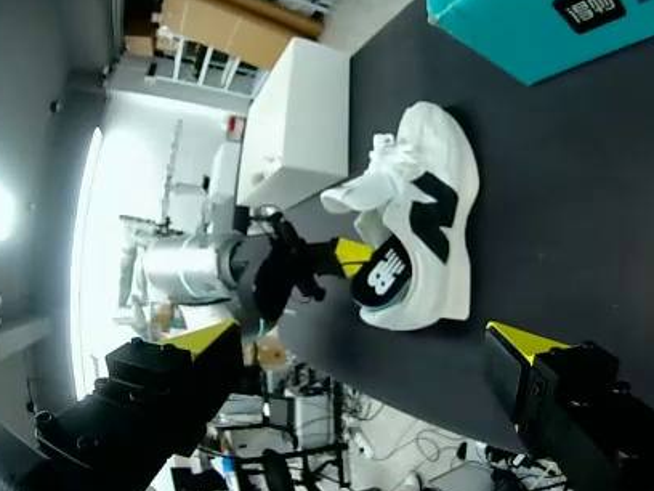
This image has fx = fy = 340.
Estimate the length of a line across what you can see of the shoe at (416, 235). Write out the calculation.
Real span ≈ 23.8 cm
Opposite edges: (383, 135), (443, 316)
Span in pixels = √((443 − 383)² + (316 − 135)²) = 191 px
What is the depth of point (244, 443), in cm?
203.1
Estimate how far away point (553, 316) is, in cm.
28.3
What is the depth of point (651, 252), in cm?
20.9
